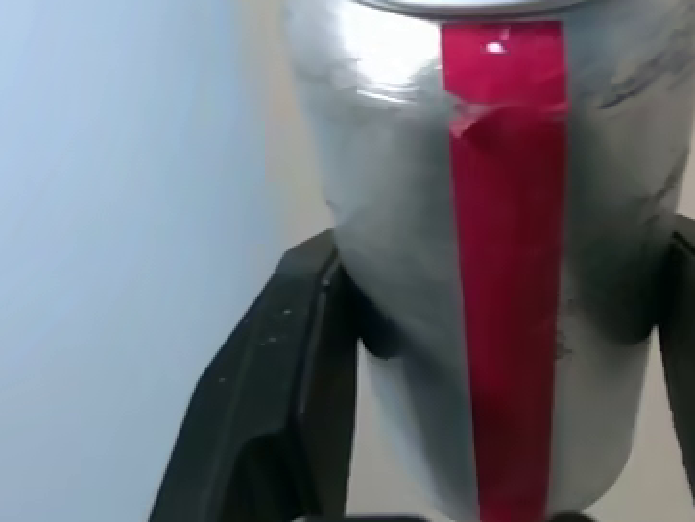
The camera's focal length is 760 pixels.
Operator: From the camera, how far is the open bottle at x=498, y=137? Reply in plain English.
Robot: It's about 7.4 centimetres away.
Operator: Can you tell how far the spot at x=379, y=198 is from the camera? Reply in plain English.
Robot: The camera is 8.5 centimetres from the spot at x=379, y=198.
Operator: At what distance from the camera does the spot at x=536, y=505 appear? Reply in plain English.
Robot: Close to 11.7 centimetres.
